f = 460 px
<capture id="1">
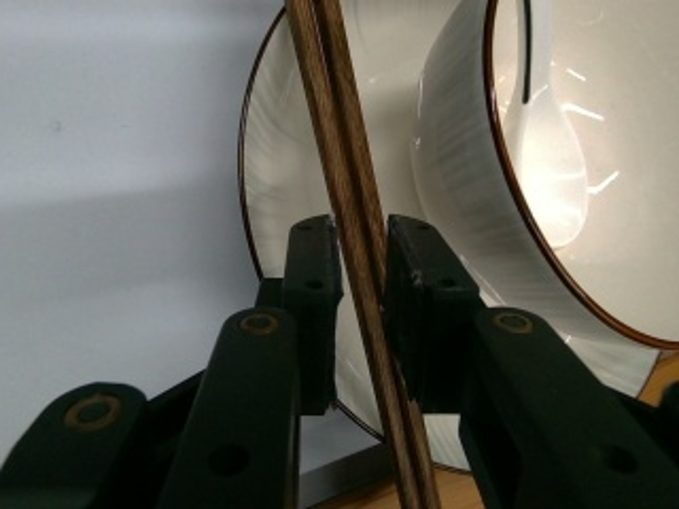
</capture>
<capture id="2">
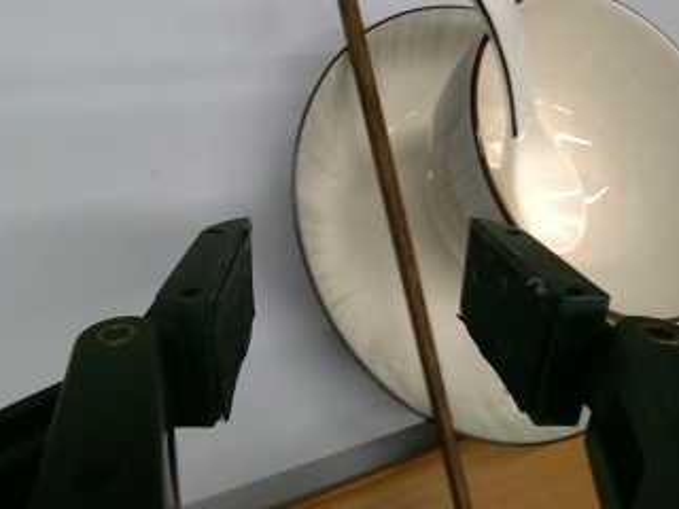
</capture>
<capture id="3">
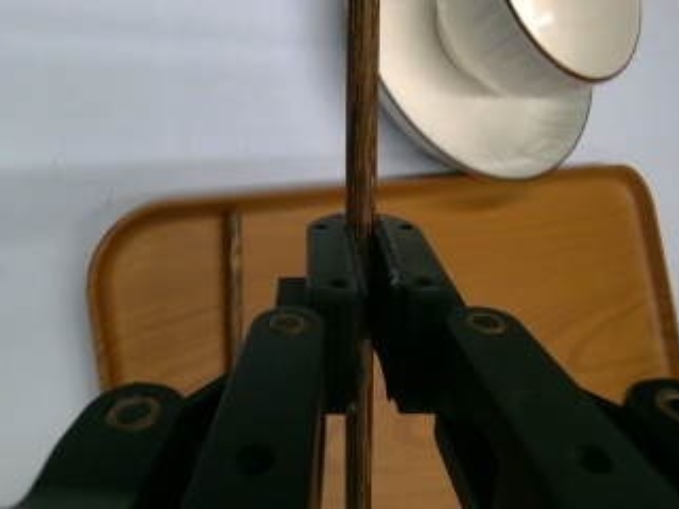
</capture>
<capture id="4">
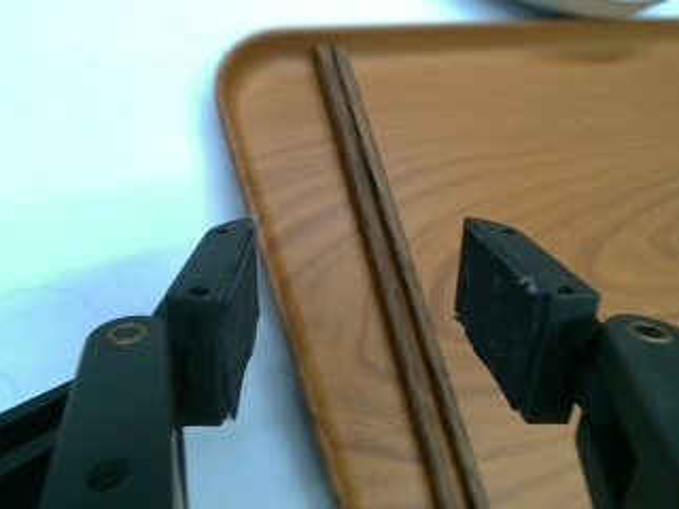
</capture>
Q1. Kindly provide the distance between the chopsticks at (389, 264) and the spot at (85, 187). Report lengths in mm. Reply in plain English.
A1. The distance is about 101 mm.

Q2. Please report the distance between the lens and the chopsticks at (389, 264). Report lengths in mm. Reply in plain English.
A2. I'd estimate 161 mm.

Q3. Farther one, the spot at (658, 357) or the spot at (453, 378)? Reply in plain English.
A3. The spot at (453, 378), by depth.

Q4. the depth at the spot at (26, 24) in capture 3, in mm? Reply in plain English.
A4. Maybe 167 mm.

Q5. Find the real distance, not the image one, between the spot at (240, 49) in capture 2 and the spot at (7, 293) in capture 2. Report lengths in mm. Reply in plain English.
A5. It's about 126 mm.

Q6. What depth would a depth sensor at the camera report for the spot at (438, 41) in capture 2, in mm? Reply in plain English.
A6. Somewhere near 189 mm.

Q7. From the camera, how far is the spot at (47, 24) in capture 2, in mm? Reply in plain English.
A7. Roughly 162 mm from the viewpoint.

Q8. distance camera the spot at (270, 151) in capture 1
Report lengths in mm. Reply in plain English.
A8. 127 mm.

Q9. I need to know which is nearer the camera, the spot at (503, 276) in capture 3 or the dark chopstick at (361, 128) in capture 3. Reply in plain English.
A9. The dark chopstick at (361, 128) in capture 3.

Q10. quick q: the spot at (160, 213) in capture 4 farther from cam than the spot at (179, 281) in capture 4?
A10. yes

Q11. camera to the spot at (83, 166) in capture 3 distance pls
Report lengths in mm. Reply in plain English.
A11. I'd estimate 172 mm.

